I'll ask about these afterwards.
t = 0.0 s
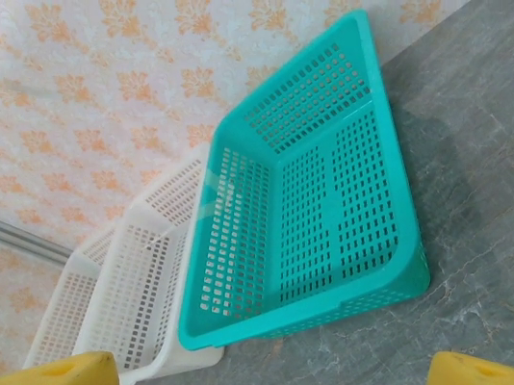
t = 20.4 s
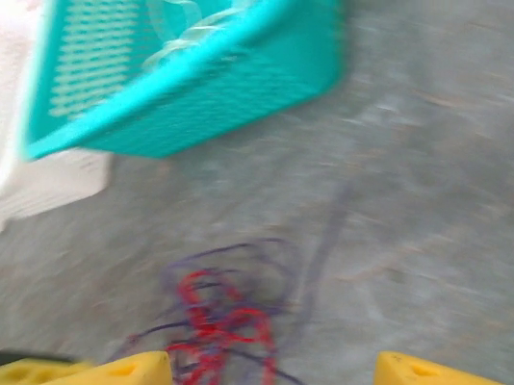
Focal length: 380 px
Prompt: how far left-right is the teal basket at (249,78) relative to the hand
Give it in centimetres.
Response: left 1.3

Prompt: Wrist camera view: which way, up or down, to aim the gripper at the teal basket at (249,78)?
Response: up

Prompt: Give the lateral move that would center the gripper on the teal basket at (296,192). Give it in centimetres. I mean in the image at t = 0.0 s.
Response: right 3.4

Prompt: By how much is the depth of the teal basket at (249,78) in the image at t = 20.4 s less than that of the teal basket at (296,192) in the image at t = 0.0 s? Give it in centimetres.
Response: 30.4

